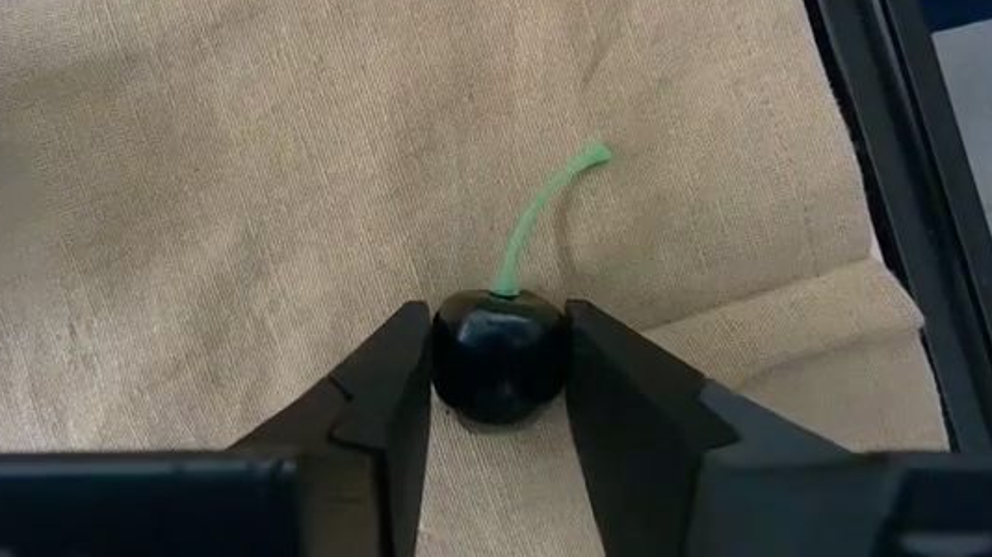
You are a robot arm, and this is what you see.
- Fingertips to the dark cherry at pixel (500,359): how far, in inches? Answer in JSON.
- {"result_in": 0.5}
